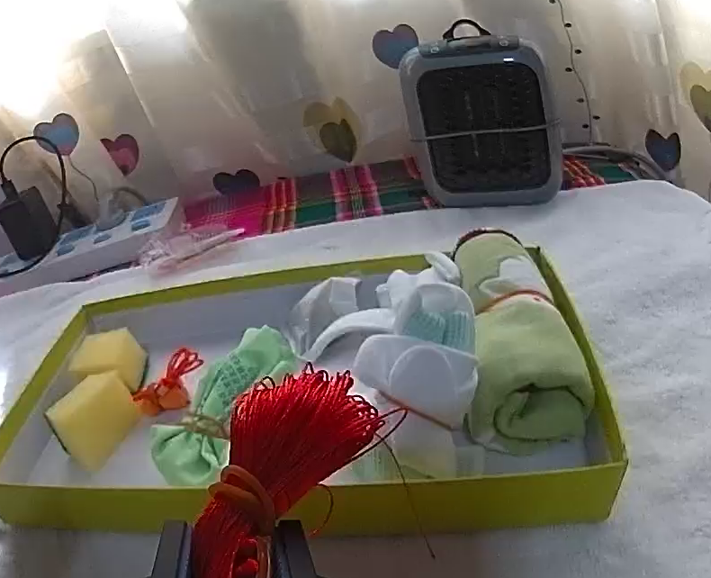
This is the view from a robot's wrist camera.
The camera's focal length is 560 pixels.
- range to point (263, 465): 11.0 cm
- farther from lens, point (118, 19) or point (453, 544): Point (118, 19)
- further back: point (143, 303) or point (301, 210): Point (301, 210)
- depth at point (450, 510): 17.9 cm
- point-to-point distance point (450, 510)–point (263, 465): 9.5 cm
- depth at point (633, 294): 29.1 cm
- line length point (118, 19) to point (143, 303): 29.4 cm
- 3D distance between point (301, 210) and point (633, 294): 30.3 cm
